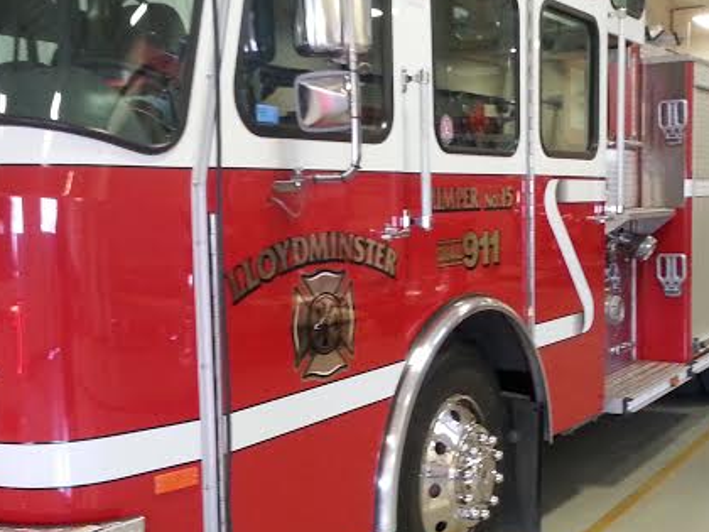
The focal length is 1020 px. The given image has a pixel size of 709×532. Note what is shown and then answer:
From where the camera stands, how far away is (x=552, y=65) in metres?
4.15

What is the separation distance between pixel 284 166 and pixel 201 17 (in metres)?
0.45

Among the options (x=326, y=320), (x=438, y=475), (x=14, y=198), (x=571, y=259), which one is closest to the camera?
(x=14, y=198)

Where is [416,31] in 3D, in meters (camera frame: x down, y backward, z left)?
(-0.74, -3.23, -0.20)

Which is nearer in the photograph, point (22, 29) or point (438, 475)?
point (22, 29)

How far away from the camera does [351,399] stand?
2.99m

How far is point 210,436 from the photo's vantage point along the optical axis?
2.46 metres

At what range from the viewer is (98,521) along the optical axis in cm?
226

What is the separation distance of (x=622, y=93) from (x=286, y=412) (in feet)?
8.97

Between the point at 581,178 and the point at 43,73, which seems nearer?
the point at 43,73

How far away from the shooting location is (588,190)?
4.45m

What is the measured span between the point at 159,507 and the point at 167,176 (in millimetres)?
764

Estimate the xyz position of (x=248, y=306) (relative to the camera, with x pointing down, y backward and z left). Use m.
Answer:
(0.10, -2.57, 0.26)

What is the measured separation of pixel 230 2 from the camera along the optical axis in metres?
2.51

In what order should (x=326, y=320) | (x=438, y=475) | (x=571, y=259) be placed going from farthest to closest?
(x=571, y=259)
(x=438, y=475)
(x=326, y=320)

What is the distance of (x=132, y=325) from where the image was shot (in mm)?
2295

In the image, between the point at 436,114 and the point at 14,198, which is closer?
the point at 14,198

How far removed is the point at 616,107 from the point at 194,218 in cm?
289

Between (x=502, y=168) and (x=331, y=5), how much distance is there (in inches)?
62.1

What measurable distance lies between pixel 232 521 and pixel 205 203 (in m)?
0.79

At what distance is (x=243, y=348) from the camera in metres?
2.56

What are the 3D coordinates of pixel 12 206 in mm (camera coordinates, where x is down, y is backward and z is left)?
(-123, -2166, 713)

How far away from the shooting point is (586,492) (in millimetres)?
5196
